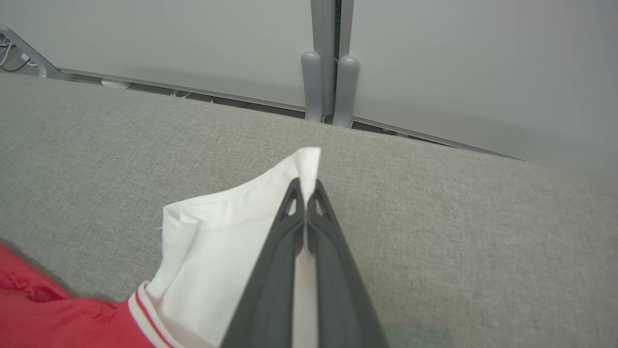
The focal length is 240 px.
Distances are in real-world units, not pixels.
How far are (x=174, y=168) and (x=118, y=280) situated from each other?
9.0 centimetres

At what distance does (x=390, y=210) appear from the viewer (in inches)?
6.79

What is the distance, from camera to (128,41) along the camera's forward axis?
0.55m

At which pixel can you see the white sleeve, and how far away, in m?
(217, 251), 0.144 m

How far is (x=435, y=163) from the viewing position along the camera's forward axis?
196mm

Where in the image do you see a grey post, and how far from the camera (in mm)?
[330, 63], 446 mm

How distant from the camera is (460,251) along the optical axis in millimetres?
155

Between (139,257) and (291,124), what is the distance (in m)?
0.16

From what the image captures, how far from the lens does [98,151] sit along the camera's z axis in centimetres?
21.6

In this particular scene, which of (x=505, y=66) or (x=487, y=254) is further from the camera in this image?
(x=505, y=66)

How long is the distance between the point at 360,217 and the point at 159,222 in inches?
5.91

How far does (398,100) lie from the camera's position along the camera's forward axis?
0.47 metres

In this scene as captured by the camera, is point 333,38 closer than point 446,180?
No

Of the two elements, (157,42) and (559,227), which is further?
(157,42)

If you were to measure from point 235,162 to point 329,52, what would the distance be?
0.32 m

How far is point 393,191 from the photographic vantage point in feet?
0.59

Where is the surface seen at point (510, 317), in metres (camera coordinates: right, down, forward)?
(0.123, 0.088, 0.134)

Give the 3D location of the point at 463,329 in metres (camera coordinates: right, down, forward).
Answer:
(0.092, 0.093, 0.133)

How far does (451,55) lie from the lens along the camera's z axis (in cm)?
35.9
